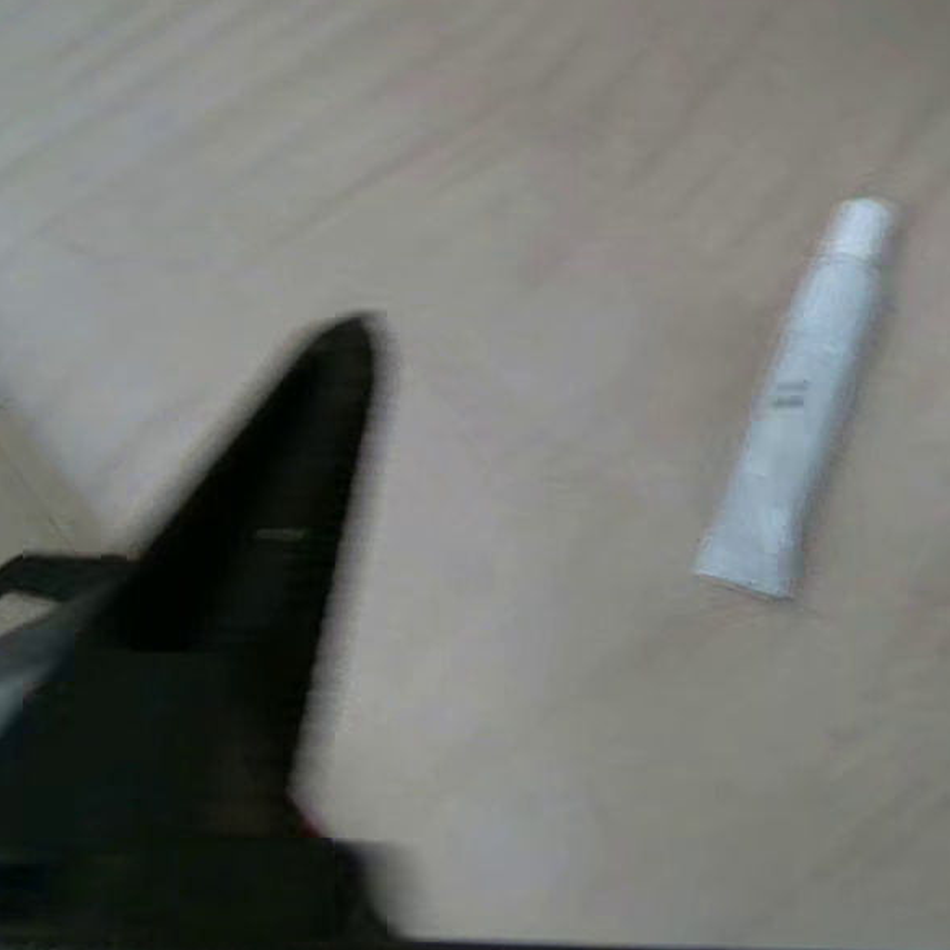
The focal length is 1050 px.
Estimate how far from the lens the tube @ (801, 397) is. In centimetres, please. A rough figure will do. ~18 centimetres
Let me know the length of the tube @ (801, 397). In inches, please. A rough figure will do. ~3 inches
